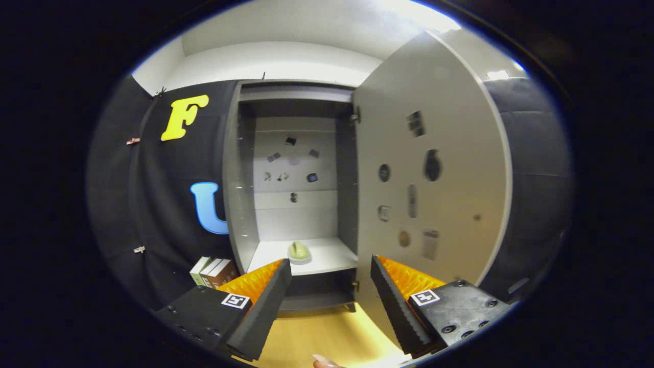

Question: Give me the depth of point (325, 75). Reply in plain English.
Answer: Close to 863 mm.

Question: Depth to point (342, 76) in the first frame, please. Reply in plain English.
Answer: 914 mm.

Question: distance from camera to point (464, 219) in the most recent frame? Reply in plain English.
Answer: It's about 154 mm away.

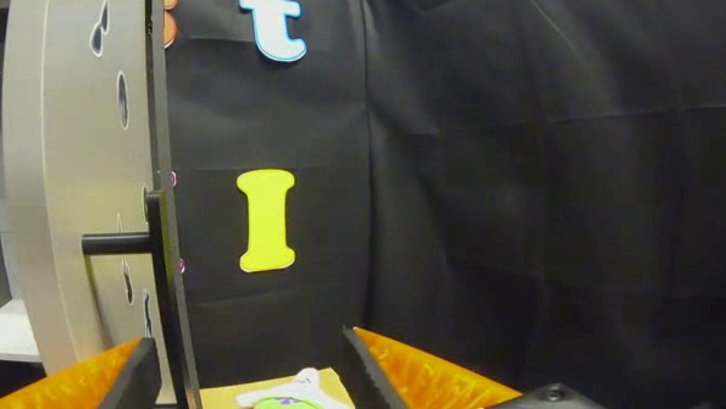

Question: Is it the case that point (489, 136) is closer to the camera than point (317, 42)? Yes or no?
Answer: Yes.

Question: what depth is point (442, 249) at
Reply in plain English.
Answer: Depth: 1035 mm.

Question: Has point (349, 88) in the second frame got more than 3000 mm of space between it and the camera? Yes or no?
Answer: No.

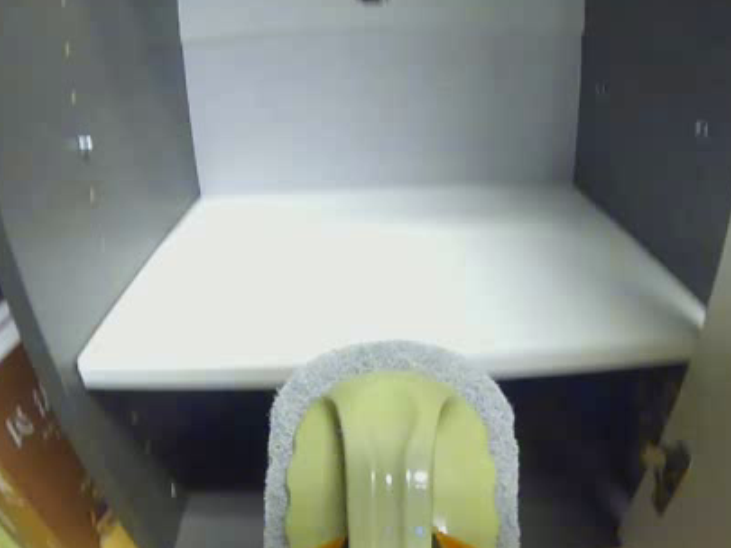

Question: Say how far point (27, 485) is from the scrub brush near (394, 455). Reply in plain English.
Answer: Around 393 mm.

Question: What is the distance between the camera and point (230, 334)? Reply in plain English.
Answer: 311 mm or so.

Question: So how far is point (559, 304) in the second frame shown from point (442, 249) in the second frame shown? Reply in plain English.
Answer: The distance is about 371 mm.

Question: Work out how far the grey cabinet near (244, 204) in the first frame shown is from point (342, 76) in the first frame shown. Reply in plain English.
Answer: They're about 1121 mm apart.

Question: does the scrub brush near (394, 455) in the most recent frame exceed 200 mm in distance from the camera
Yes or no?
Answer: No.

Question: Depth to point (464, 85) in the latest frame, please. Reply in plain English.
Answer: Around 480 mm.

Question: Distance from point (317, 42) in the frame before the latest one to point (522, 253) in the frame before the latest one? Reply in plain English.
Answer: About 824 mm, straight-line.

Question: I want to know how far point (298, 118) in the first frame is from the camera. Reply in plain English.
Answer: 651 mm.

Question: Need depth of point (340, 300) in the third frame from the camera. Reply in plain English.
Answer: Its depth is about 344 mm.

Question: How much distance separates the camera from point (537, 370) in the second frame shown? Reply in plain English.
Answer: Its depth is about 782 mm.

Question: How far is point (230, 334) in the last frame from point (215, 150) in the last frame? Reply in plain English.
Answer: Somewhere around 264 mm.

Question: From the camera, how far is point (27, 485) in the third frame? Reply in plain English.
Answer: 386 mm or so.

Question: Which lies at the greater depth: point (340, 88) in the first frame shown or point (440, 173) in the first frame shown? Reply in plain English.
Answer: Point (340, 88) in the first frame shown is farther.

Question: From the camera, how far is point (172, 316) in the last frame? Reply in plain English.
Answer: 327 mm, roughly.

